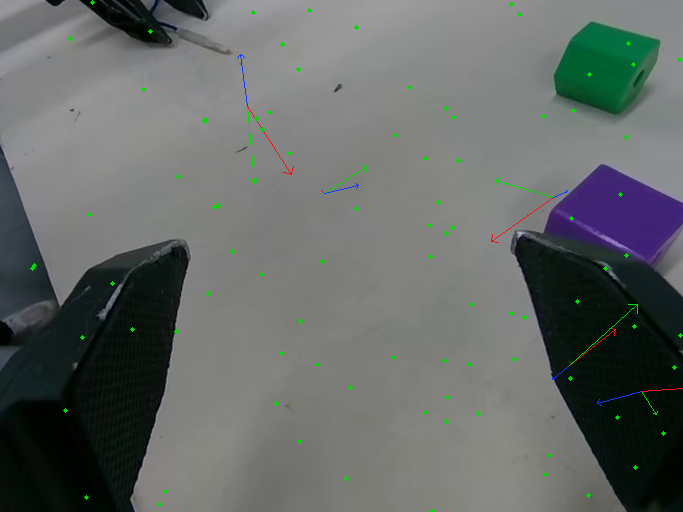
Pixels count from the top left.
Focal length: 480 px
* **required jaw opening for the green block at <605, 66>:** 35 millimeters.
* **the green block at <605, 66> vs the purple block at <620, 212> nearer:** The purple block.
